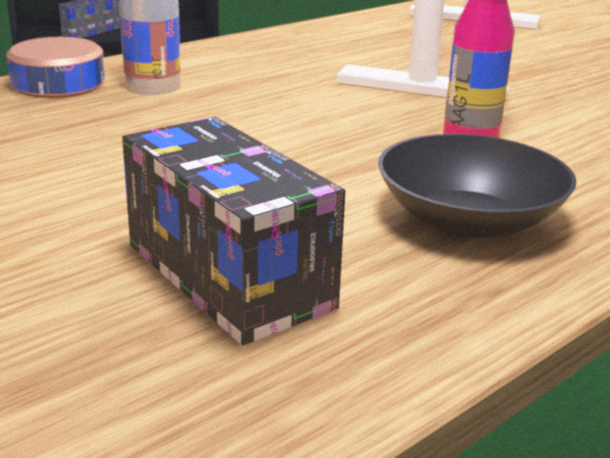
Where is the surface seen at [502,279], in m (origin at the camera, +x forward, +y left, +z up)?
(0.492, -0.115, -0.030)

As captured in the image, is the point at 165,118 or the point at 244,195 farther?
the point at 165,118

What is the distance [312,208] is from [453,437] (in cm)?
12.8

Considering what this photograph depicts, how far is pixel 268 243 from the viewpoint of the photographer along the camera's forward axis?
1.336 feet

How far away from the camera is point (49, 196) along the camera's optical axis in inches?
22.57

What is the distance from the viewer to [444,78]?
0.802 metres

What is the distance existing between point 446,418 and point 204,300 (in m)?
0.143

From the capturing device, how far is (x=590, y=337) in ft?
1.501

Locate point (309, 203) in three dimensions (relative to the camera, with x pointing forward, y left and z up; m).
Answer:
(0.414, -0.002, 0.013)

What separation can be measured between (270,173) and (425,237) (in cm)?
14.1

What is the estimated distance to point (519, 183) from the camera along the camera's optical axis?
582 mm

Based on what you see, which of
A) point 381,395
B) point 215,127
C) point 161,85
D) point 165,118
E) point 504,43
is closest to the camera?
point 381,395

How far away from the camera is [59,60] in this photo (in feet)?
2.424

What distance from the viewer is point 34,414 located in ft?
1.228

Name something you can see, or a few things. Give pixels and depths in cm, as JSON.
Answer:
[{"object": "bowl", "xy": [476, 182], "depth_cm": 59.5}]

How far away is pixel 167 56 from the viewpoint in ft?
2.490

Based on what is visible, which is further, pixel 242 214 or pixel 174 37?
pixel 174 37

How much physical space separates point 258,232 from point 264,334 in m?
0.060
